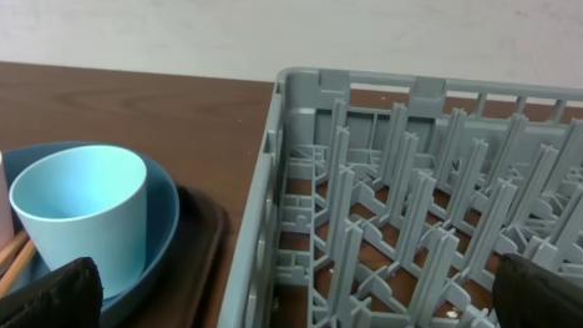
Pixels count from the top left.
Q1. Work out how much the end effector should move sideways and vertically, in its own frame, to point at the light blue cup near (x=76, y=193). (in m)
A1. 0.147 m left, 0.076 m down

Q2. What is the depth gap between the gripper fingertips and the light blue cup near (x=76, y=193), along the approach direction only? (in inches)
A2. ~6.5 in

